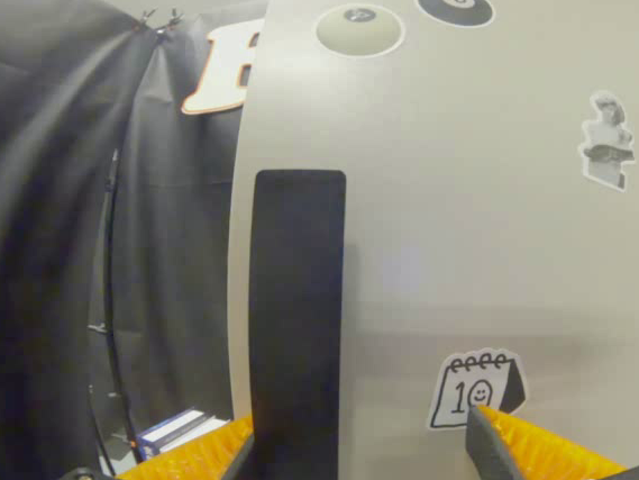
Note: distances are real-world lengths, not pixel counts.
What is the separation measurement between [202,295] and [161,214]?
233 millimetres

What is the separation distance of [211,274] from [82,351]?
0.40 meters

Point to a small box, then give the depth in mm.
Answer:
(184, 429), 491 mm

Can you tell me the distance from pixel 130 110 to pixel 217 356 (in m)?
0.74

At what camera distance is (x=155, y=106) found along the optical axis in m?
0.83

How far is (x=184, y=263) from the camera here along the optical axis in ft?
2.51

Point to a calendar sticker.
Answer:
(474, 390)

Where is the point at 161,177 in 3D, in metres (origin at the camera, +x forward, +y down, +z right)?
(0.797, -0.172, -0.373)

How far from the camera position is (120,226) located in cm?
79.2

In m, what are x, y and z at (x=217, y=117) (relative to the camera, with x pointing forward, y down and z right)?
(0.776, -0.319, -0.238)

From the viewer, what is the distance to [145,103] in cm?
83.3

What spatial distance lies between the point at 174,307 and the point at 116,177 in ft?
1.30

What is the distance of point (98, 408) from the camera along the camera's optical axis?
71.6 cm

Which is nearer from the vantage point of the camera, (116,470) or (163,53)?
(116,470)

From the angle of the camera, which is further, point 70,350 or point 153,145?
point 153,145

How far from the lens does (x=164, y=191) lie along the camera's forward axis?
0.79m

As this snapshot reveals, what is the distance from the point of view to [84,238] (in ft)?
2.44

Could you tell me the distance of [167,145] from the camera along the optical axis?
80.2cm

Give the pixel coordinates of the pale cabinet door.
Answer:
(545, 244)
